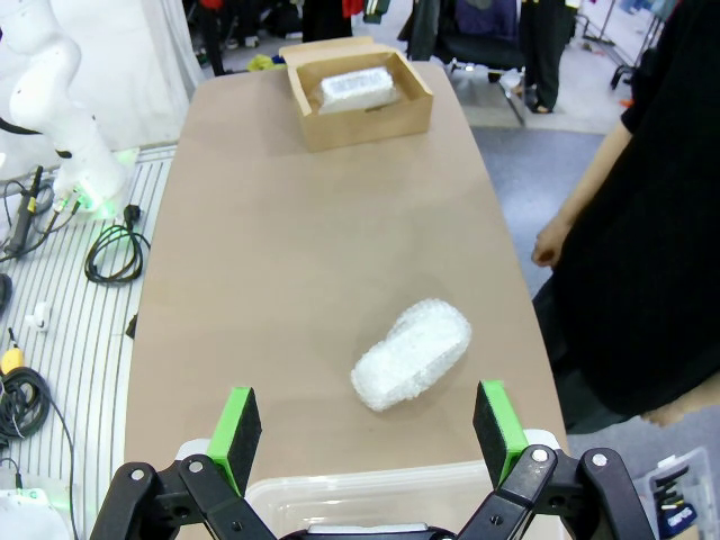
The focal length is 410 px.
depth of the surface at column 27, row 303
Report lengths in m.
Depth: 0.718 meters.
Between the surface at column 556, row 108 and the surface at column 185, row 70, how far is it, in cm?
That's roughly 226.1 centimeters.
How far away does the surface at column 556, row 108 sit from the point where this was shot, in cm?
Approximately 229.5 centimeters.
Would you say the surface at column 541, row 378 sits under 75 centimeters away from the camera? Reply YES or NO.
YES
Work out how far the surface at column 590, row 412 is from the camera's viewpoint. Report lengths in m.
0.677 meters.
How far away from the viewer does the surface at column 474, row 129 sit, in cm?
That's 213.1 centimeters.
